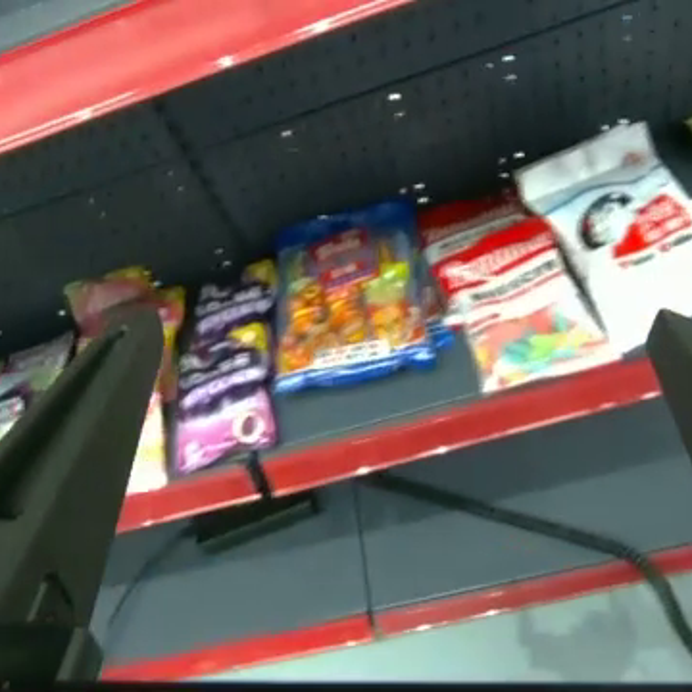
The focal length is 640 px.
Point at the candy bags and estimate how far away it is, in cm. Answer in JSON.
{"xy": [345, 298], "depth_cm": 65.4}
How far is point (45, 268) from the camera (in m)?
0.758
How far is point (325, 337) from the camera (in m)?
0.631
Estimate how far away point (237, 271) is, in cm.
76.8
